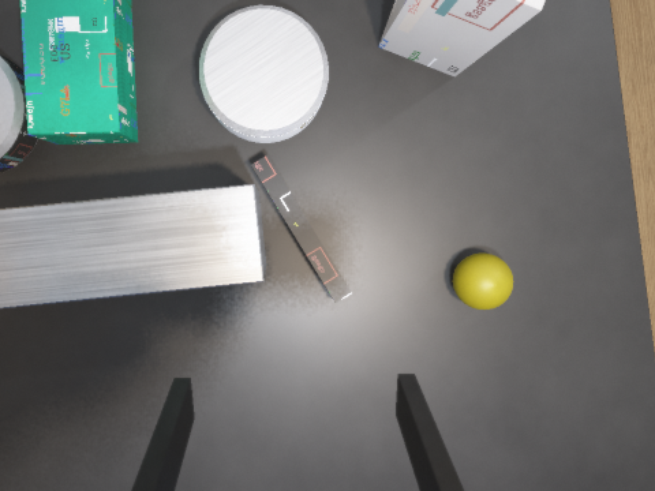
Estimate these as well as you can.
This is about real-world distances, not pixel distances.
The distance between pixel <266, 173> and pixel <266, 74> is 0.064m.
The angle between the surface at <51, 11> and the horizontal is 0 deg.
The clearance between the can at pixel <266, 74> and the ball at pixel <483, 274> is 0.145m.
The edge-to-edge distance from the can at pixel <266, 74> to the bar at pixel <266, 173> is 0.010m.
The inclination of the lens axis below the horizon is 83 deg.
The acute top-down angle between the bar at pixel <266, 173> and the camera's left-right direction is 59 deg.
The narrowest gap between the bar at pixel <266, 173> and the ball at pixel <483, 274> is 0.072m.
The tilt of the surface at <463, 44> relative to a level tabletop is 90 deg.
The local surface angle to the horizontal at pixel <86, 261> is 0 deg.
